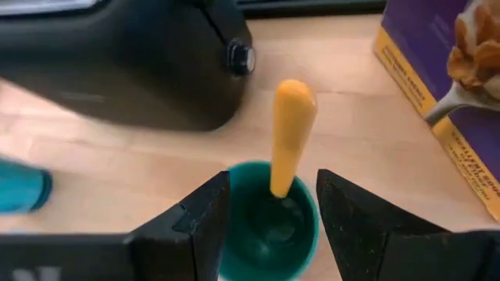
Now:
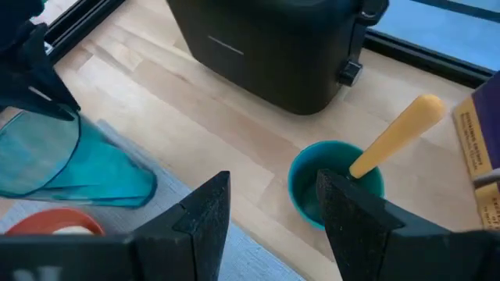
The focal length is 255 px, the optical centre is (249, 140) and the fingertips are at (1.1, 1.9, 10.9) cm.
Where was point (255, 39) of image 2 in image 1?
[98, 78]
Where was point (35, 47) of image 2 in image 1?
out of view
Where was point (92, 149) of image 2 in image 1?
out of view
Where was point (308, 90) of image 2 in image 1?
[200, 102]
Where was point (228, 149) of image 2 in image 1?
[158, 201]
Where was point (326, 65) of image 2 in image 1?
[195, 67]
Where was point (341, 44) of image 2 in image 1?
[199, 37]
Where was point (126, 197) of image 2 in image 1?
out of view
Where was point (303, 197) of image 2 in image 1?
[253, 223]
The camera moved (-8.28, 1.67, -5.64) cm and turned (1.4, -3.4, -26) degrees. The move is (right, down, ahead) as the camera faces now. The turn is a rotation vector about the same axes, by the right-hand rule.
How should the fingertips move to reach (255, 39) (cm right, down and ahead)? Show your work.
Same point in image 1: (98, 78)
Lens distortion: small
With the camera's turn undone = (98, 78) rotated by (-1.4, 3.4, 26) degrees = (157, 32)
Disparity in x = 157 - 255 = -98 px
Pixels from centre = 157 - 249 = -92 px
Depth = (focal length · move right - pixels from centre · move ahead) / disparity = (255 · (-8.28) - (-92) · (-5.64)) / (-98) = (-2111.4 - 518.88) / (-98) = -2630.28 / (-98) = 26.8 cm
Right of the camera = (x - centre x) · depth / focal length = (255 - 249) · 26.8 / 255 = 0.6 cm
Down from the camera = (y - centre y) · depth / focal length = (39 - 140) · 26.8 / 255 = -10.6 cm
Offset = (right, down, depth) - fingertips = (0.6, -10.6, 26.8) - (1.1, 1.9, 10.9) = (-0.5, -12.5, 15.9) cm
Between the fingers? no
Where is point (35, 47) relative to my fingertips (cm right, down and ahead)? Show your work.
Same point in image 1: out of view, so can't triangulate
Estimated depth ≈ 20.1 cm
Right of the camera ≈ -17.1 cm
Down from the camera ≈ -7.4 cm
Offset = (right, down, depth) - fingertips = (-17.1, -7.4, 20.1) - (1.1, 1.9, 10.9) = (-18.2, -9.3, 9.2) cm
Between the fingers? no
